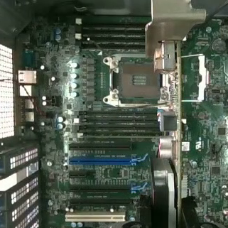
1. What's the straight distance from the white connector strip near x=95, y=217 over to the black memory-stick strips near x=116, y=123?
Just about 14 cm.
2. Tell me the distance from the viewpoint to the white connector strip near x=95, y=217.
The white connector strip near x=95, y=217 sits about 40 cm away.
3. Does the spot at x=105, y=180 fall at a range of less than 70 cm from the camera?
Yep
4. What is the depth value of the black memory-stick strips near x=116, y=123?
Approximately 41 cm.
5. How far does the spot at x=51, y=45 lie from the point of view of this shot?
Approximately 42 cm.
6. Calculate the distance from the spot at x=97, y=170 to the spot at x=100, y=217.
roughly 7 cm
